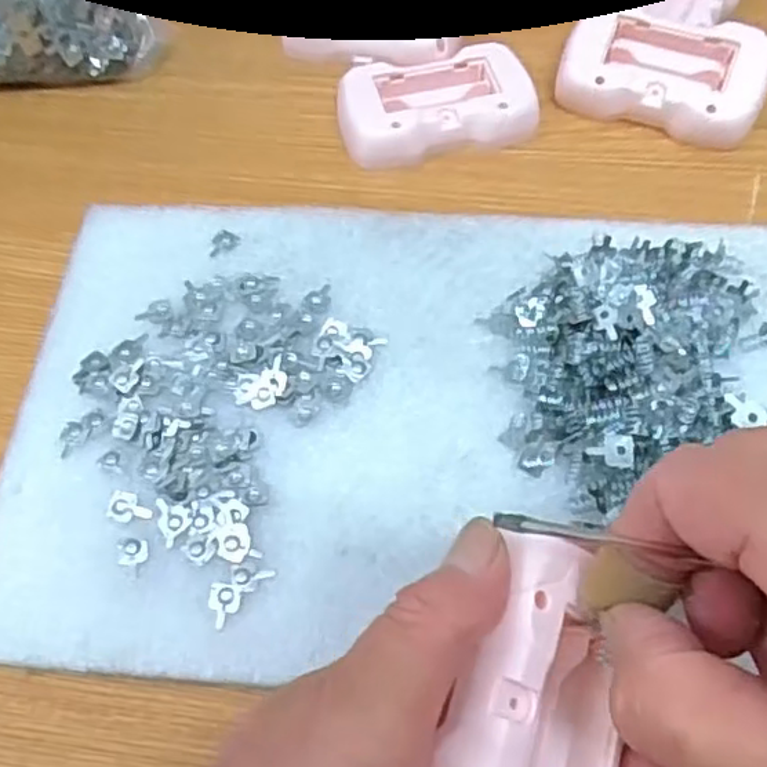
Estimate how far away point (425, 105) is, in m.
0.36
